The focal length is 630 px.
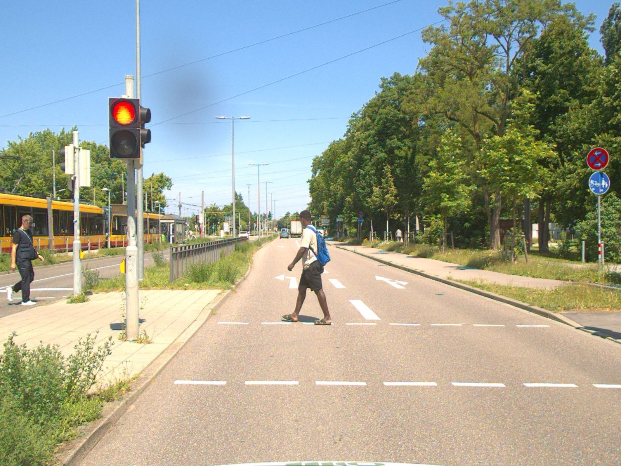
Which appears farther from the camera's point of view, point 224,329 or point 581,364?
point 224,329

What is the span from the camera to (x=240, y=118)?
138ft

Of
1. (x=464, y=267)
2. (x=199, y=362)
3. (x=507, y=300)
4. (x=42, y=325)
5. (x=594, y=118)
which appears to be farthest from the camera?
(x=594, y=118)

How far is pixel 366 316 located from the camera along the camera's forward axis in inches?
437

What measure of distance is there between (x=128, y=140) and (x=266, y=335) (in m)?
3.26

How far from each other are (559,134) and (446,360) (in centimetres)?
3292

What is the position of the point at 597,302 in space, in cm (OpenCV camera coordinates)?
(533, 123, 1172)

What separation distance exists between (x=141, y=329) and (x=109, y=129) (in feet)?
8.25

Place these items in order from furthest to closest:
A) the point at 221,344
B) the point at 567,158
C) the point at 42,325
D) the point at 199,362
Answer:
the point at 567,158, the point at 42,325, the point at 221,344, the point at 199,362

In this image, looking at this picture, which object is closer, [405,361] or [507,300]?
[405,361]

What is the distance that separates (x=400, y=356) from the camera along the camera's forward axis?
7606 millimetres

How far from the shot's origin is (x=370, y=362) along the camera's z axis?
731 centimetres

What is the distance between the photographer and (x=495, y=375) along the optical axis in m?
6.74

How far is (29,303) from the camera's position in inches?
522

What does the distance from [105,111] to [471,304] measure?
844 cm

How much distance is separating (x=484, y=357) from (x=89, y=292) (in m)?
10.3

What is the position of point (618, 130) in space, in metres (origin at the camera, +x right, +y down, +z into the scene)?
(15.35, -4.86, 31.37)

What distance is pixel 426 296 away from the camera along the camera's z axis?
14649 millimetres

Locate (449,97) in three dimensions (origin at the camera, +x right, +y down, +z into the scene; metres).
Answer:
(7.42, -6.92, 33.58)

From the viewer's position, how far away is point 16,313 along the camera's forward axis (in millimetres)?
11826

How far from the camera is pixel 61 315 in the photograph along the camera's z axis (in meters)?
10.6

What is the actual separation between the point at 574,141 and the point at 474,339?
29343mm

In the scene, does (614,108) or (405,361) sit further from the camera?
(614,108)
